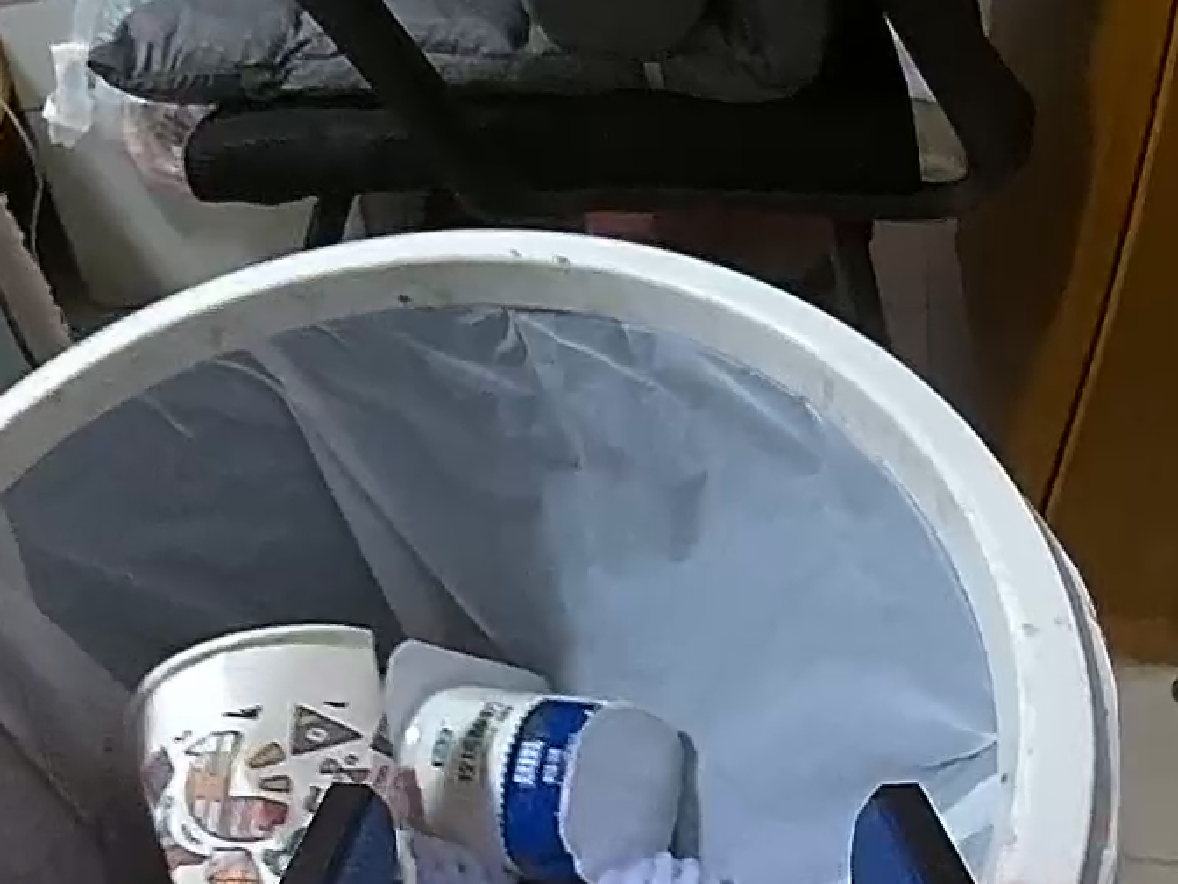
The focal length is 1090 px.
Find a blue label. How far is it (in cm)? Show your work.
Pixel: (554, 725)
Opposite edges: (533, 879), (554, 698)
Apparent size = sqrt((554 - 533)^2 + (879 - 698)^2) = 182 px
Actual size: about 4.2 cm
Depth = focal length * actual size / apparent size = 1090 * 4.2 / 182 = 25.2 cm
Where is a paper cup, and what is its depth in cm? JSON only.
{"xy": [244, 725], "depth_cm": 21.6}
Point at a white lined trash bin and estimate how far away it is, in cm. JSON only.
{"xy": [623, 470], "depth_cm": 26.3}
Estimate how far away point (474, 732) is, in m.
0.256
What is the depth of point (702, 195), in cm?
54.2
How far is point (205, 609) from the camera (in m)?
0.276
